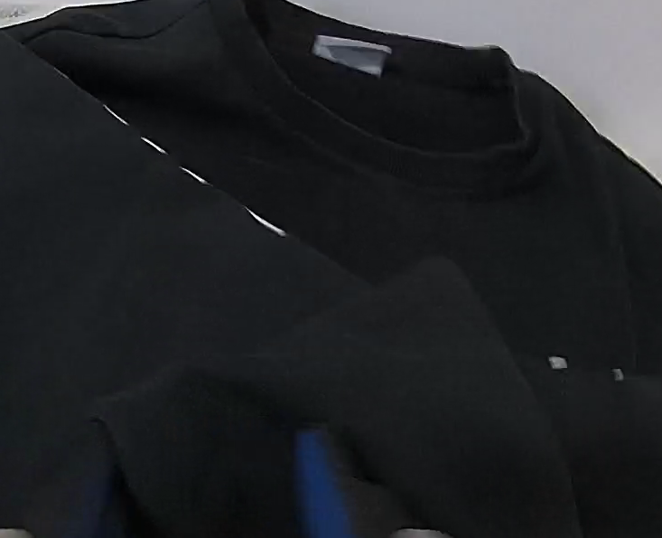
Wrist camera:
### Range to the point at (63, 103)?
23.4 centimetres.

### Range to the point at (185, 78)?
26.6 centimetres.

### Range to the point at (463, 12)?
30.1 centimetres.

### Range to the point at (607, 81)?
30.7 centimetres.

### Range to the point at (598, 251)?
26.9 centimetres.

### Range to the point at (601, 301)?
25.3 centimetres.

